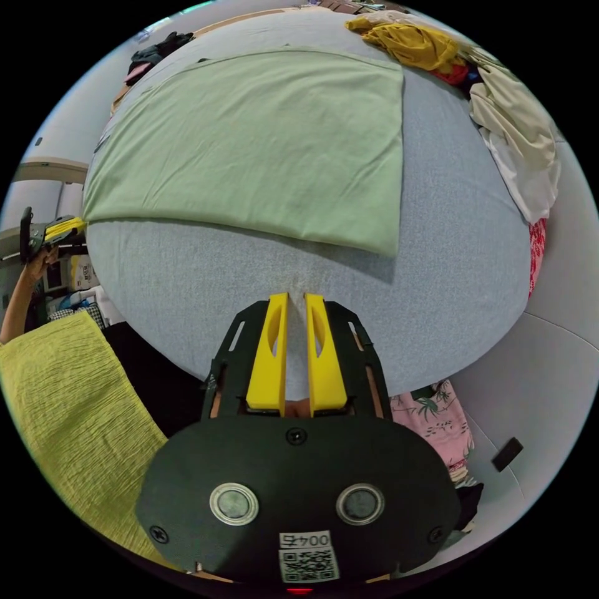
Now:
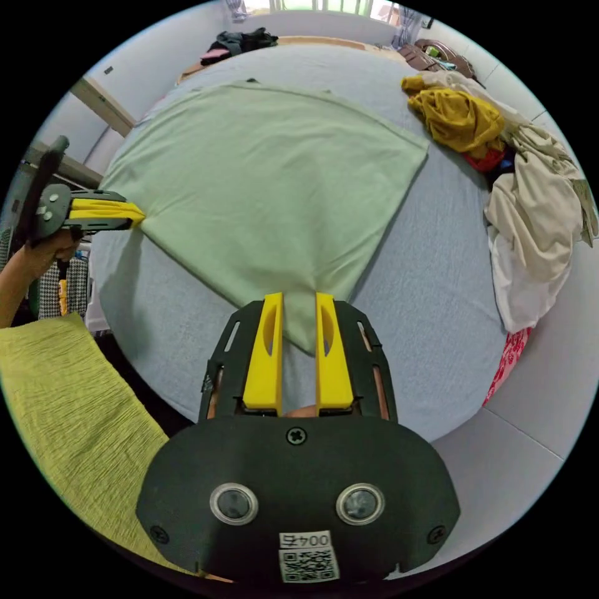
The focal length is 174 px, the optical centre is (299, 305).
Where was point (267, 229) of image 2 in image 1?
[292, 155]
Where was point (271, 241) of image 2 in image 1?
[301, 164]
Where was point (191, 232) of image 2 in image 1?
[206, 188]
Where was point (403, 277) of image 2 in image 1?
[431, 175]
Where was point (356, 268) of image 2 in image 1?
[395, 166]
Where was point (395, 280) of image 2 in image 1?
[426, 178]
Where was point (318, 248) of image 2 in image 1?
[351, 157]
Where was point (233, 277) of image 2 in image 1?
[273, 209]
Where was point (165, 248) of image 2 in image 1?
[180, 217]
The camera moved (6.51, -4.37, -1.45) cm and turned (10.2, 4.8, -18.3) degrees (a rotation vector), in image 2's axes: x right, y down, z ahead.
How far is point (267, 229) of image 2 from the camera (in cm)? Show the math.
Same point in image 1: (292, 155)
Lens distortion: too large to triangulate
Depth ≈ 19.4 cm
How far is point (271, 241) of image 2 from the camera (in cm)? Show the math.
Same point in image 1: (301, 164)
Lens distortion: too large to triangulate
Depth ≈ 19.3 cm
